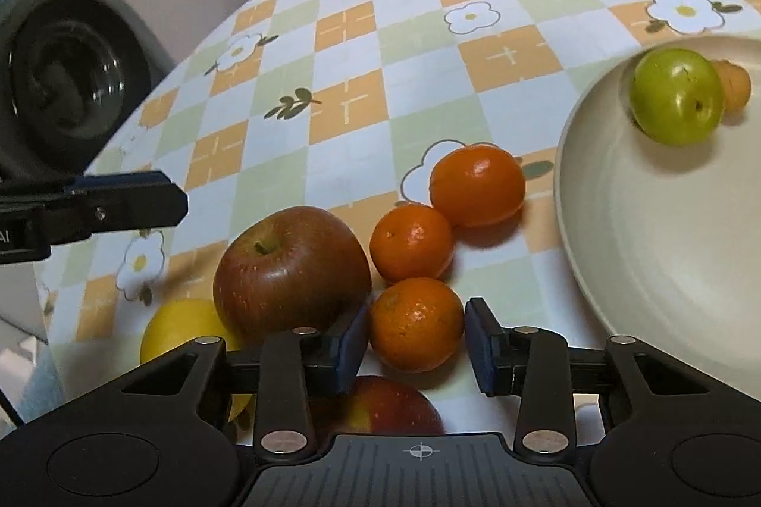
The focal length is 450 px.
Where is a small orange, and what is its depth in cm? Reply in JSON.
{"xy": [477, 185], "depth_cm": 18.4}
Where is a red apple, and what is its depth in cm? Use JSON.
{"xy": [295, 268], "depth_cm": 13.9}
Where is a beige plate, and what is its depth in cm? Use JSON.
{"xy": [711, 252], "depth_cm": 15.5}
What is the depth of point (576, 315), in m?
0.169
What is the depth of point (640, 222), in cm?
17.4
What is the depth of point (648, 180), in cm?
18.4
